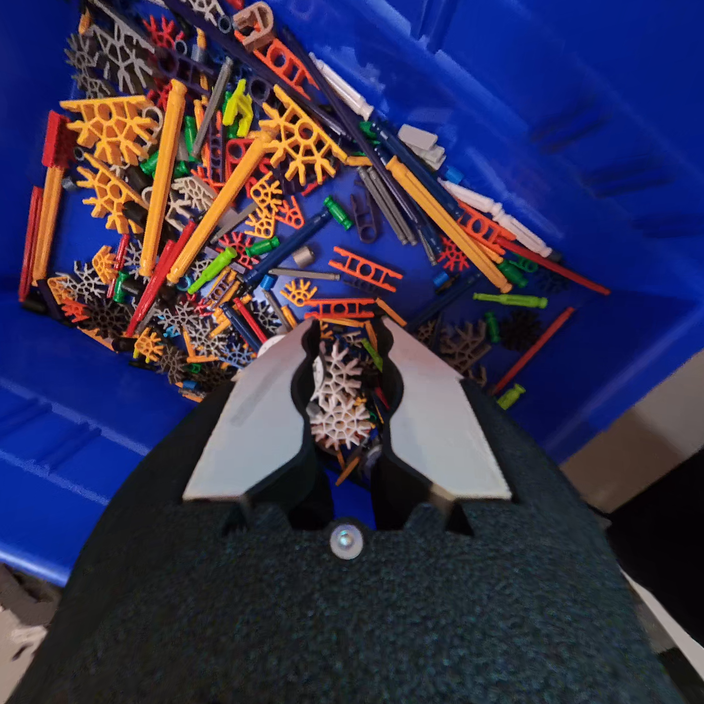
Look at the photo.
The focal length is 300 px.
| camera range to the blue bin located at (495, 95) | 8.7 cm |
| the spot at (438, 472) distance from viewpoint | 6.7 cm |
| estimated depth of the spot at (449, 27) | 7.7 cm |
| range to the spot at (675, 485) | 19.6 cm |
